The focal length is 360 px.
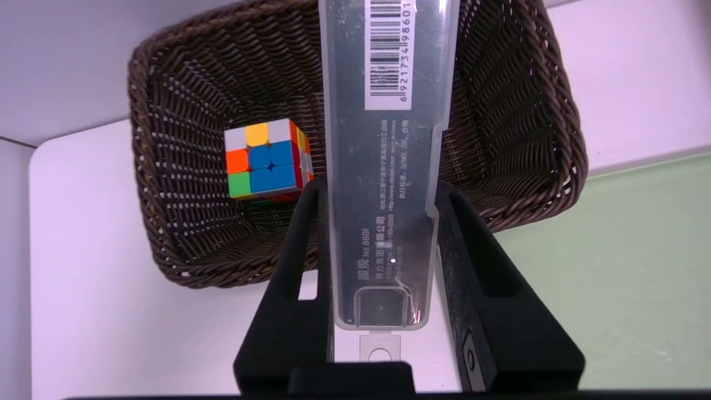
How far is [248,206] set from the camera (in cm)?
33.9

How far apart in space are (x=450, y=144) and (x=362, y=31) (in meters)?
0.246

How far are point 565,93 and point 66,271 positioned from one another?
1.605 feet

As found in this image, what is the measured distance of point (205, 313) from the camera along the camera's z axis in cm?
34.5

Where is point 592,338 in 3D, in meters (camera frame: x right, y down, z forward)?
(0.191, 0.109, 0.284)

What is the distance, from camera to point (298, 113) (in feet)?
1.152

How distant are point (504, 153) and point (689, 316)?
0.619 feet

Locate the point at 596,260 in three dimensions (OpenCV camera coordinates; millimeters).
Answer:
(200, 48, 293)

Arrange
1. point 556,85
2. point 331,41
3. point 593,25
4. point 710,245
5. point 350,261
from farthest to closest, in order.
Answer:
point 593,25 → point 710,245 → point 556,85 → point 350,261 → point 331,41

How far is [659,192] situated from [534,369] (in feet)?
1.064

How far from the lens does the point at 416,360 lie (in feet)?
1.002

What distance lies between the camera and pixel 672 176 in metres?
0.294

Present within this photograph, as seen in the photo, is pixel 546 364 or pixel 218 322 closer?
pixel 546 364

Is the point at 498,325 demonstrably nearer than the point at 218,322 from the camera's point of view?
Yes

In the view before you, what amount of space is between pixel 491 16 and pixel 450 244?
243 mm

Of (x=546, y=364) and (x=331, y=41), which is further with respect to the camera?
(x=331, y=41)

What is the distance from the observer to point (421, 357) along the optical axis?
1.002 ft

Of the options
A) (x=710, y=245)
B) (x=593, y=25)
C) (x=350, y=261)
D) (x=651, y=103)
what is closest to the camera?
(x=350, y=261)

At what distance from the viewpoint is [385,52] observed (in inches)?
3.59

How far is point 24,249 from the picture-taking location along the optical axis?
1.276ft

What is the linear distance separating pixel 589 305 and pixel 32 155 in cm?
59.7

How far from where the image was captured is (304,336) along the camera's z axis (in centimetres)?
6.8

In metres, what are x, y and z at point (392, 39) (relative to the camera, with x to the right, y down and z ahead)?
(0.010, -0.041, 0.090)
